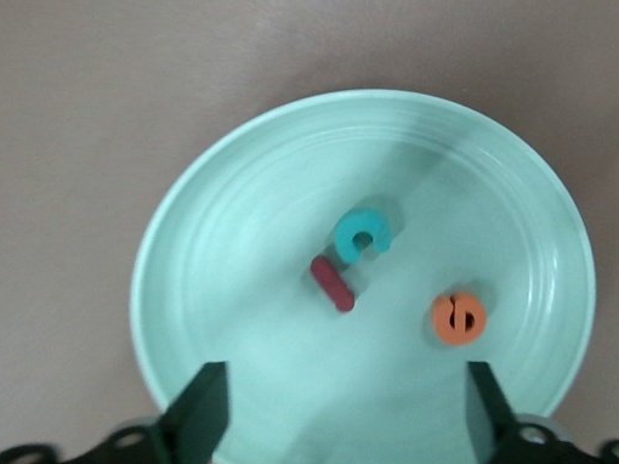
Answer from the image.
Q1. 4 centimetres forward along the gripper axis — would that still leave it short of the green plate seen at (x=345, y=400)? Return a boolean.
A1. true

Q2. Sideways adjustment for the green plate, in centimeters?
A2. left by 0.6

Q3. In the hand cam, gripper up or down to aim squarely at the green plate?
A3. down

